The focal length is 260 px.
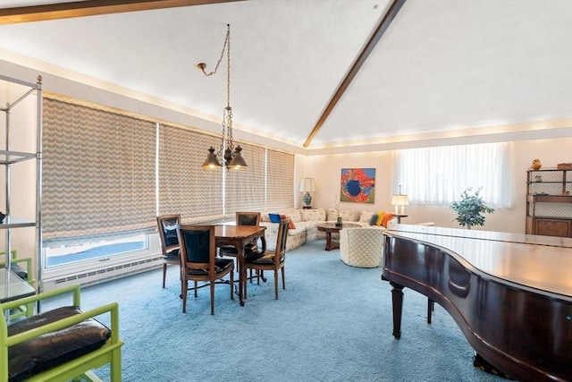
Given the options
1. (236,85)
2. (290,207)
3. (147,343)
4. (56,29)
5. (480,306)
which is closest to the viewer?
(480,306)

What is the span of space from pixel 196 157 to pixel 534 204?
6.68 m

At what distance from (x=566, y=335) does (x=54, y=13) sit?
14.1 feet

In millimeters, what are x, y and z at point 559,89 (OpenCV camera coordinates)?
(4777, -1777, 4562)

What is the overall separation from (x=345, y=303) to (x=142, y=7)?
387 cm

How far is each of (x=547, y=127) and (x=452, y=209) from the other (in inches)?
94.5

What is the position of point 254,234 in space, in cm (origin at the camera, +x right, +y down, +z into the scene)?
(-41, 57, 341)

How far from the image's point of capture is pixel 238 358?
84.7 inches

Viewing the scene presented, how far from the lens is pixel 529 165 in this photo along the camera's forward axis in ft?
18.1

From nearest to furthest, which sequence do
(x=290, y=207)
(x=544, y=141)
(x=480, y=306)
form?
(x=480, y=306), (x=544, y=141), (x=290, y=207)

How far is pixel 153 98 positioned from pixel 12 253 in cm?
281

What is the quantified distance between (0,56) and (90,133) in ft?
3.59

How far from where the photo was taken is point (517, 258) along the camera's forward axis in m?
1.75

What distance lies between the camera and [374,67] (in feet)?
15.4

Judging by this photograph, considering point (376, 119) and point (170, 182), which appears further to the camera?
point (376, 119)

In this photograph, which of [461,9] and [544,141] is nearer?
[461,9]

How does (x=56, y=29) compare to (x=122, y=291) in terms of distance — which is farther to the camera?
(x=122, y=291)

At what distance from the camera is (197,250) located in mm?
2930

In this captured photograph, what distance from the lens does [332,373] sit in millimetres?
1988

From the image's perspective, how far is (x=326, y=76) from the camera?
491 cm

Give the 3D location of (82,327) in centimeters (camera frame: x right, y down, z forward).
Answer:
(-119, 80, 153)

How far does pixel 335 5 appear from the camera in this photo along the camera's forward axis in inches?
126

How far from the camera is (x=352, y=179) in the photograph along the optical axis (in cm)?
782
